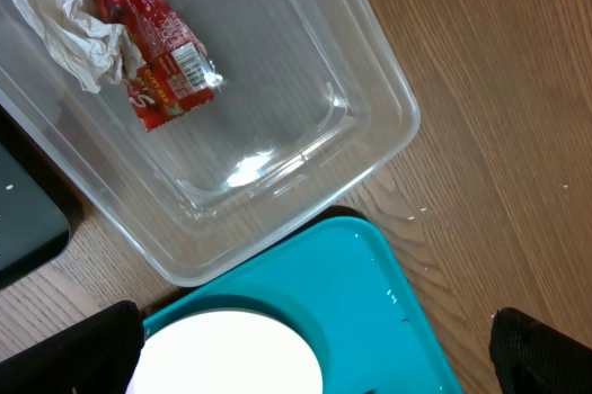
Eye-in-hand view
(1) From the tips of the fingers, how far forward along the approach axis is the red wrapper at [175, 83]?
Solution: 20.3 centimetres
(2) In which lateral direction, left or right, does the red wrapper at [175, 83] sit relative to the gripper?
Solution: left
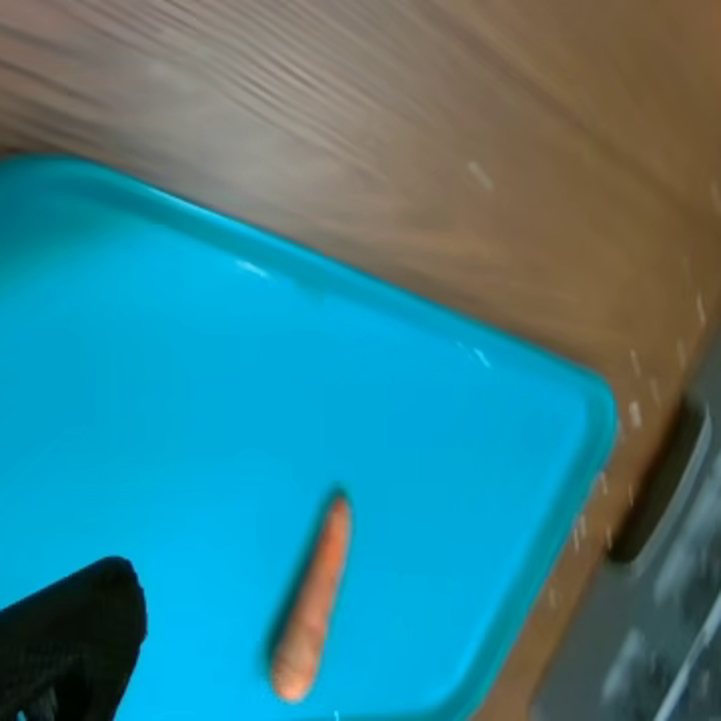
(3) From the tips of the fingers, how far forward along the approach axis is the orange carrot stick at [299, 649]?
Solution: 19.3 centimetres
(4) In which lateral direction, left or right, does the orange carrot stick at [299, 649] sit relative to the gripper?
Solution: left
